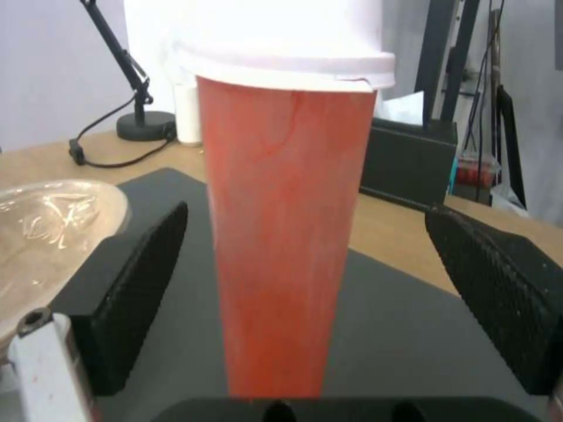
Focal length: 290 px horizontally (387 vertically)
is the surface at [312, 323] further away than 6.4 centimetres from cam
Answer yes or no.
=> yes
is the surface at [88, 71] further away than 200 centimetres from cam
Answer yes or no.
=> no
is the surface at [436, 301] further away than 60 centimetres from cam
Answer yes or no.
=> no
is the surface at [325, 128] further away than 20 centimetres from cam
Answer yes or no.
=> no
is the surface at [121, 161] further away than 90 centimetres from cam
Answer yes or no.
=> no
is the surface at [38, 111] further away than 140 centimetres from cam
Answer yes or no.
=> no
